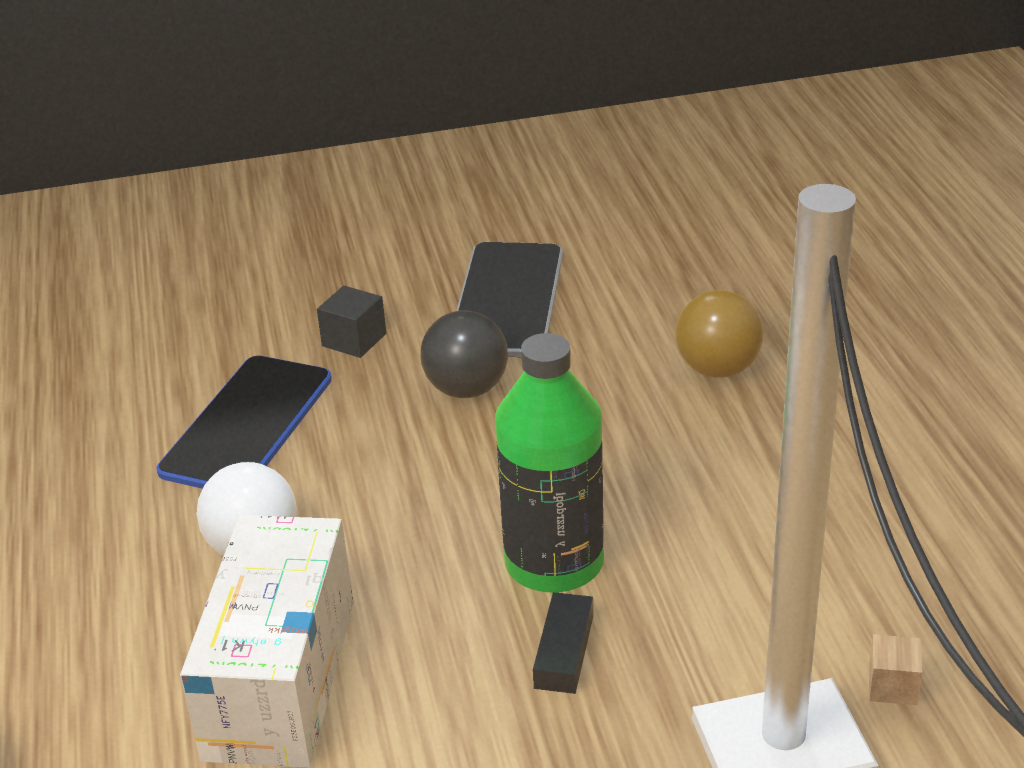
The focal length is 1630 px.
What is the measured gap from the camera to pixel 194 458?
3.901ft

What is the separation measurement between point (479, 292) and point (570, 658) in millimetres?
431

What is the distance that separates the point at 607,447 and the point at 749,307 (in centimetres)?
15.4

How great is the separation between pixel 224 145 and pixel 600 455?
2.225 ft

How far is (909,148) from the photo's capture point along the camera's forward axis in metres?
1.529

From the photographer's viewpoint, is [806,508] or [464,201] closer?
[806,508]

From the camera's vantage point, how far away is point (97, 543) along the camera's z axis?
1.131 meters

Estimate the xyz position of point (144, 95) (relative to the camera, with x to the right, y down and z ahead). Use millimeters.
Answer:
(-341, -268, 1510)

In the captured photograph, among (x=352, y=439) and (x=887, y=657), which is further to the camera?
(x=352, y=439)

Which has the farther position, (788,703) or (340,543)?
(340,543)

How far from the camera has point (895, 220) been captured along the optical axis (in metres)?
1.427

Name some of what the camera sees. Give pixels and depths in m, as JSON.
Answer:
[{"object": "cube", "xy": [895, 669], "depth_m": 0.966}]

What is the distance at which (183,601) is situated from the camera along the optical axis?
42.54 inches

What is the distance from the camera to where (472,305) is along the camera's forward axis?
133.4 cm

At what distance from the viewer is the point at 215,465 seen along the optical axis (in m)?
1.181

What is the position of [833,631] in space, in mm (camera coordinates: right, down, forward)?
(204, 157, 1032)

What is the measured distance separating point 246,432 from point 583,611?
321 millimetres

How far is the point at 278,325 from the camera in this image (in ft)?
4.390
